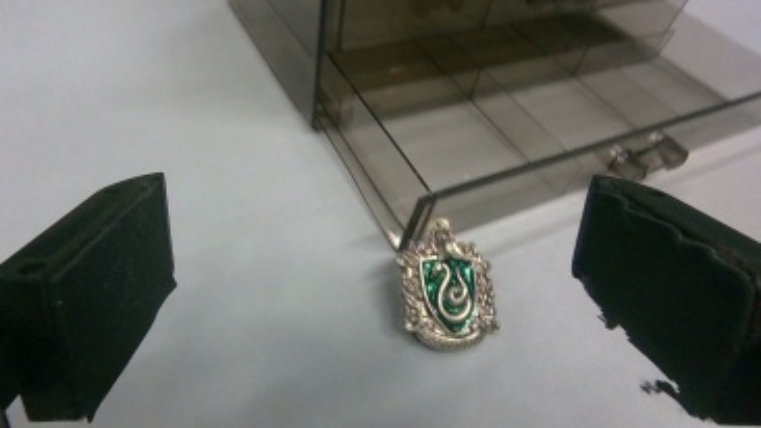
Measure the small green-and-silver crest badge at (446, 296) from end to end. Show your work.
Actual size ≈ 4.0 cm
Opposite edges: (436, 223), (454, 348)
Size in the image = √((454 - 436)² + (348 - 223)²) = 126 px
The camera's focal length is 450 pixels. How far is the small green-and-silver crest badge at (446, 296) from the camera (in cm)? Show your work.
Depth = focal length · actual size / size in the image = 450 · 4.0 / 126 = 14.3 cm
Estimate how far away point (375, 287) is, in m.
0.149
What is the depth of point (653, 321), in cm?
7.2
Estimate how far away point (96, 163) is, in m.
0.175
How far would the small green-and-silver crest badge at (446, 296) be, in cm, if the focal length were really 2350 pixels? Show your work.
Depth = focal length · actual size / size in the image = 2350 · 4.0 / 126 = 74.6 cm
